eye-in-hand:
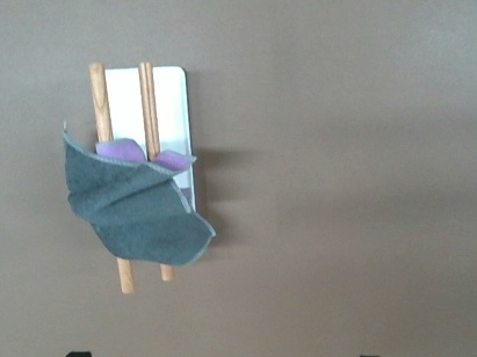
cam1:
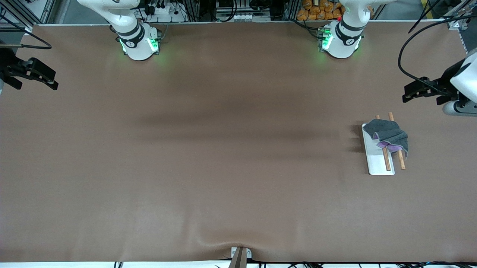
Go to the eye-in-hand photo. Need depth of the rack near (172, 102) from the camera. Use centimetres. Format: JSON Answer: {"answer_cm": 57.2}
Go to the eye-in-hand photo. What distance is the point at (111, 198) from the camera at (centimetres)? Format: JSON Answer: {"answer_cm": 43.8}
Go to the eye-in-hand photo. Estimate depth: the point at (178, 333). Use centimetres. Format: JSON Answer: {"answer_cm": 63.4}
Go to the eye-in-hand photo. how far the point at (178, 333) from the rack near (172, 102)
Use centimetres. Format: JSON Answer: {"answer_cm": 32.2}
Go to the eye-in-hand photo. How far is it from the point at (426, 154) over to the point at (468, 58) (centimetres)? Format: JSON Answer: {"answer_cm": 12.7}
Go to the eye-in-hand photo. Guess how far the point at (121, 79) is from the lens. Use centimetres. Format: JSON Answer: {"answer_cm": 56.8}
